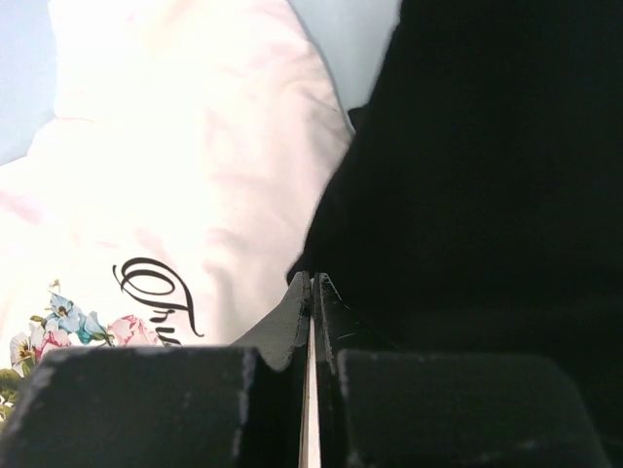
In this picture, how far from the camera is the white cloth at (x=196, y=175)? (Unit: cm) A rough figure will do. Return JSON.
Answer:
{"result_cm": 29}
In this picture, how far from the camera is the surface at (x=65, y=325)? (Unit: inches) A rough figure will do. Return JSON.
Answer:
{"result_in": 13}
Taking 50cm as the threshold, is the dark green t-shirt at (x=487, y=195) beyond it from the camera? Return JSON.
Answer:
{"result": false}
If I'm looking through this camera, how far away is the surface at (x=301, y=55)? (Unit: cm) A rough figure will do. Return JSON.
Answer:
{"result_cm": 26}
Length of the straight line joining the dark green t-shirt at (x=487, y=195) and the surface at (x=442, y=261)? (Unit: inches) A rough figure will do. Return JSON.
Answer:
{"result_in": 2}
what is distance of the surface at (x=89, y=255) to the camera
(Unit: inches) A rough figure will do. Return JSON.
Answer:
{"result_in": 12}
